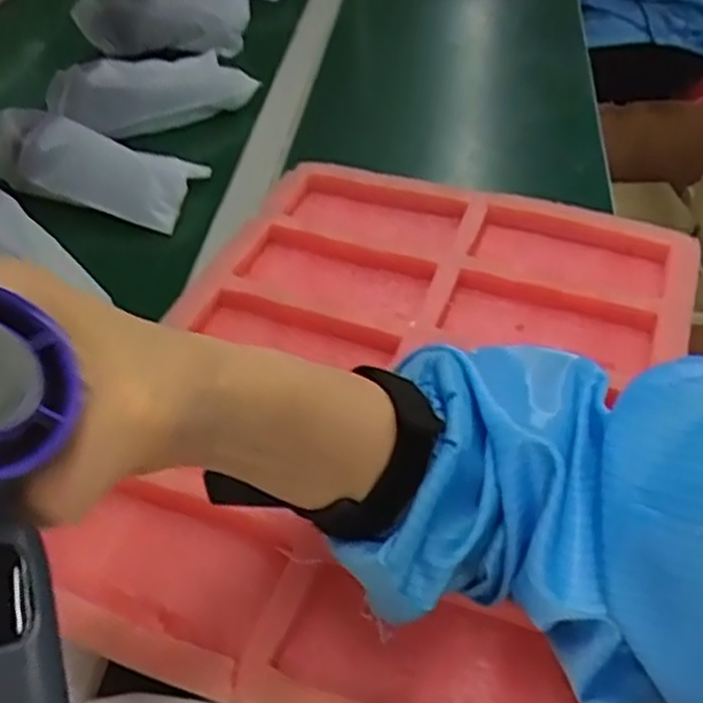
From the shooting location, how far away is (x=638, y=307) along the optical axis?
535mm

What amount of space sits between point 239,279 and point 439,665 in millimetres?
292

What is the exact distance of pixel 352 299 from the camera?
1.844 ft

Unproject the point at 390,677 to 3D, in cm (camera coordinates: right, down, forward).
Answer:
(1.9, 16.0, 38.0)

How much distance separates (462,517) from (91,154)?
0.477 m

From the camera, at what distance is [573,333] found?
0.541 meters

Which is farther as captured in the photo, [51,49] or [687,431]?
[51,49]

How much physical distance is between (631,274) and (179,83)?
18.40 inches

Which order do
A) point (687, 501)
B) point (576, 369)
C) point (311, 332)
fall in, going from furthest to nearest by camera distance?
point (311, 332) → point (576, 369) → point (687, 501)

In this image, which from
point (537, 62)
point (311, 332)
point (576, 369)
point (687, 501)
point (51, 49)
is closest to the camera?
point (687, 501)

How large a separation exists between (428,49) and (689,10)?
0.528m

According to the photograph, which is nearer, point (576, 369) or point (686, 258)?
point (576, 369)

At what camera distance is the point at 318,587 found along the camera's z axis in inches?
15.75

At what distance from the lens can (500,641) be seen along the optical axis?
0.383 meters

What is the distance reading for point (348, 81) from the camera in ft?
3.590

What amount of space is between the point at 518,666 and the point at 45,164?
1.766 ft

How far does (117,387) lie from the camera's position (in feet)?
0.719

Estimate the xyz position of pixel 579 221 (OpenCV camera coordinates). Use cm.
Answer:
(17.4, -9.9, 59.7)

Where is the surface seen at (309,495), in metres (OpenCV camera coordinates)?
(-0.017, 0.059, 0.314)

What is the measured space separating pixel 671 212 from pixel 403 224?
34.35 inches

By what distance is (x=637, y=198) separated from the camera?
1.309 meters

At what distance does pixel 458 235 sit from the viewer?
58.9 centimetres

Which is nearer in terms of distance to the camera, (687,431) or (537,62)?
(687,431)
